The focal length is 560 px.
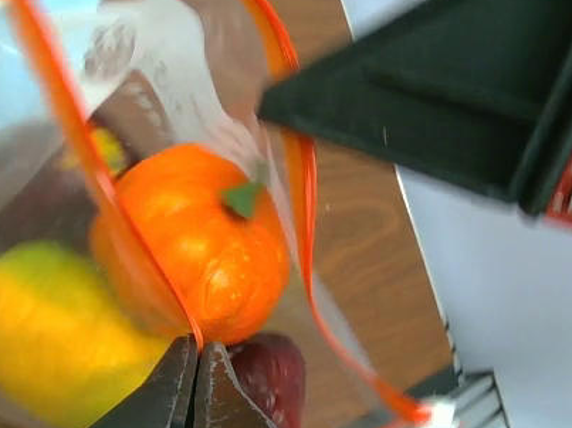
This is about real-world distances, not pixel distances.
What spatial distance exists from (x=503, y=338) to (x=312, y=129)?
0.611 meters

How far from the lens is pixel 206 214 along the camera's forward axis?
6.74 inches

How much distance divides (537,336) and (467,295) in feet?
0.305

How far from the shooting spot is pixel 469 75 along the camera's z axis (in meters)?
0.158

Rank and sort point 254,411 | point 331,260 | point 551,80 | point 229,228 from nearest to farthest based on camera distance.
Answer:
point 254,411 < point 551,80 < point 229,228 < point 331,260

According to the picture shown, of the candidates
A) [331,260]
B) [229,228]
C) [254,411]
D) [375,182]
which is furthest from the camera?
[375,182]

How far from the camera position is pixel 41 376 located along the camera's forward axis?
6.78 inches

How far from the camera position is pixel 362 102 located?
0.169 m

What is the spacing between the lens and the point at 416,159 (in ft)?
0.527

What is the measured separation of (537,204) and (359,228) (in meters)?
0.481

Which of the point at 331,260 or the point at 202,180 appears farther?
the point at 331,260

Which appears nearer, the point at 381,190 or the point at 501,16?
the point at 501,16

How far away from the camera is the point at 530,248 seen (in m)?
0.668

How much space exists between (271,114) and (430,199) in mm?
586

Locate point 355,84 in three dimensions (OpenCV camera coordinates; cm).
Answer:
(2.0, -3.8, 16.9)

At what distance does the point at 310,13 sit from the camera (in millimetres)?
679

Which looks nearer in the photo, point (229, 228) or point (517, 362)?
point (229, 228)

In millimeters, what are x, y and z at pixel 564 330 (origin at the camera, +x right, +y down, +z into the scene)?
(315, 134, 649)

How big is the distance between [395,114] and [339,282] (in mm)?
415

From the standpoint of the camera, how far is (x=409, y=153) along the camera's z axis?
0.163 metres

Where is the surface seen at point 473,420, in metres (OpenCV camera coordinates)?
(0.221, 0.245, 0.657)

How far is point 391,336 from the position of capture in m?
0.600

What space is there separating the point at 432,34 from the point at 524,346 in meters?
0.613
